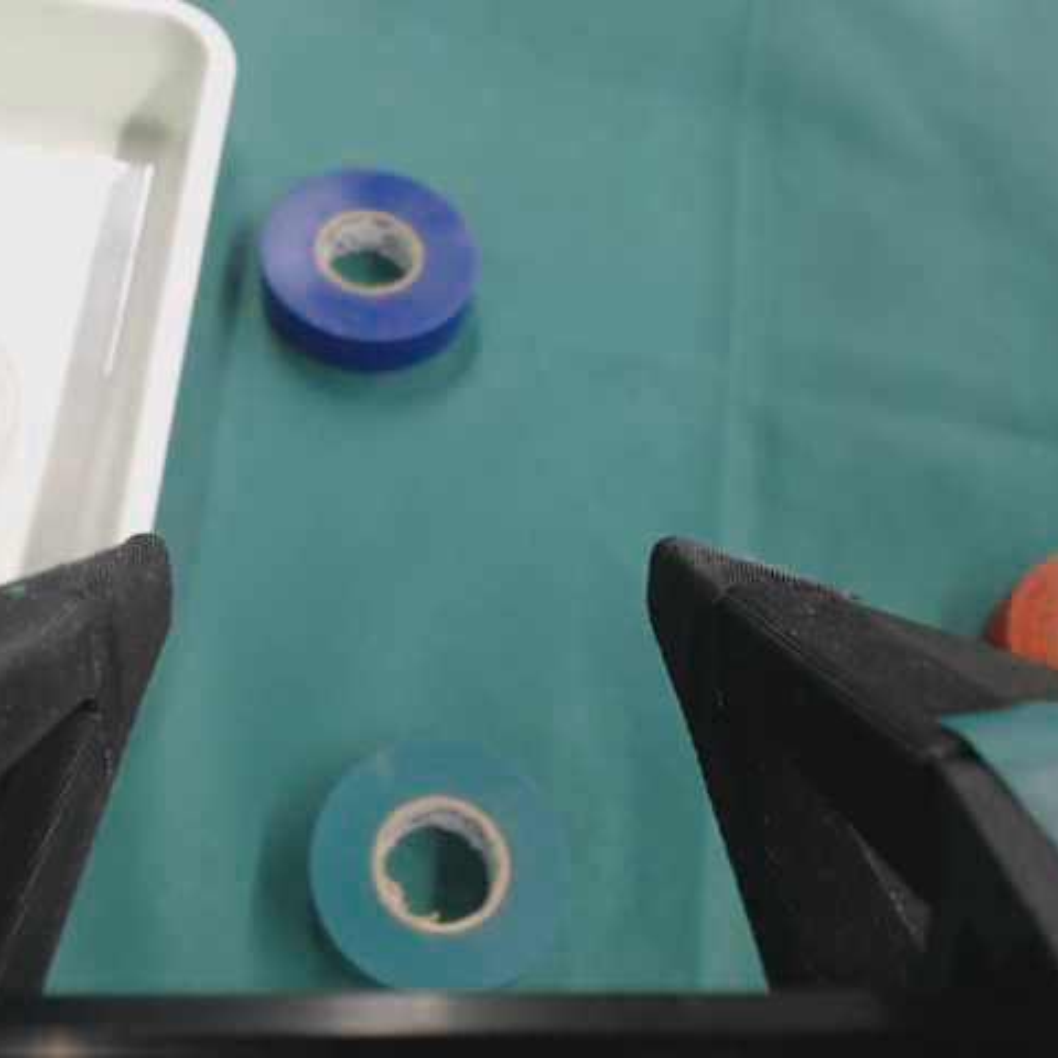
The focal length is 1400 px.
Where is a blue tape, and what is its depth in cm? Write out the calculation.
Pixel: (364, 329)
Edge pixels: (263, 270), (474, 270)
Apparent size = 474 - 263 = 211 px
Real size ≈ 7.2 cm
Depth = focal length · real size / apparent size = 1400 · 7.2 / 211 = 47.8 cm
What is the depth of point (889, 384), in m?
0.501
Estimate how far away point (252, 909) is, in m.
0.388
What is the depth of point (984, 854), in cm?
8.7
